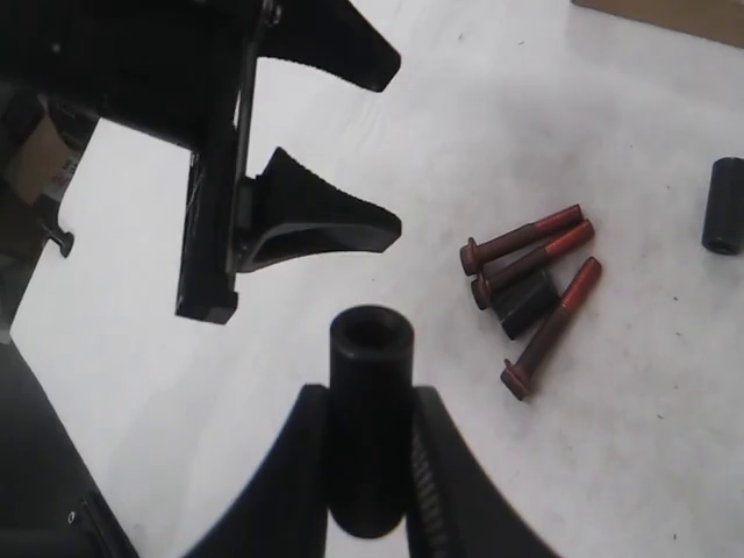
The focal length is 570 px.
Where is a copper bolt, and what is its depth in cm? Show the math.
Position in the image: (473, 255)
Edges: (462, 261), (578, 205)
Size in the image = sqrt((578 - 462)^2 + (261 - 205)^2) = 129 px
Actual size: about 6.9 cm
Depth = focal length * actual size / size in the image = 570 * 6.9 / 129 = 30.5 cm
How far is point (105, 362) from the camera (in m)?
0.488
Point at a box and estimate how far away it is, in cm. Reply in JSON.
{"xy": [716, 20], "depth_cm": 28.9}
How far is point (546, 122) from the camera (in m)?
0.341
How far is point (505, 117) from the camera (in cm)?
35.7
